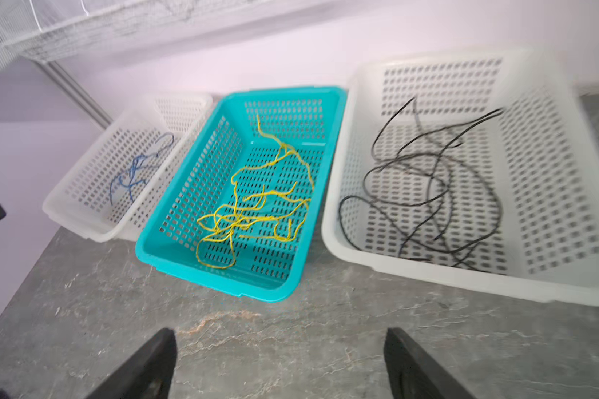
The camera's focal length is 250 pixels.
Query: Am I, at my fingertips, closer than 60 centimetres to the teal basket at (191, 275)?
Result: Yes
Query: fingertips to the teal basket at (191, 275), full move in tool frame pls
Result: Left 11.0 centimetres, down 13.3 centimetres, forward 18.1 centimetres
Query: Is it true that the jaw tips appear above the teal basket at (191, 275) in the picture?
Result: No
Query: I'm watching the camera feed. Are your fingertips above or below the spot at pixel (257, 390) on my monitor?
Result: Above
